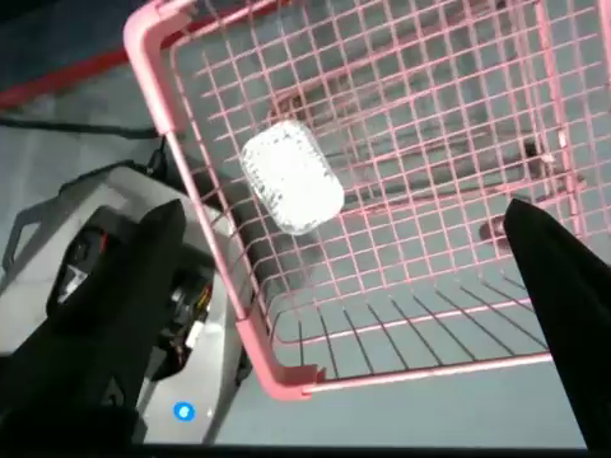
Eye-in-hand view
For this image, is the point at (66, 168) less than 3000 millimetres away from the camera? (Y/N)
Y.
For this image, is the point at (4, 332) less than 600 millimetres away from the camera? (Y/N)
N.
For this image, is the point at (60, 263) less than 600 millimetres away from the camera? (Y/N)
N.
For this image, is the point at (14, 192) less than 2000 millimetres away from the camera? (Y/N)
Y.
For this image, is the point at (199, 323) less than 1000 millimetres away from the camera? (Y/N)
Y.
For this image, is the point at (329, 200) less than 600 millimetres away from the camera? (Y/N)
Y.
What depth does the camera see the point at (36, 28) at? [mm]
The point at (36, 28) sits 925 millimetres from the camera.
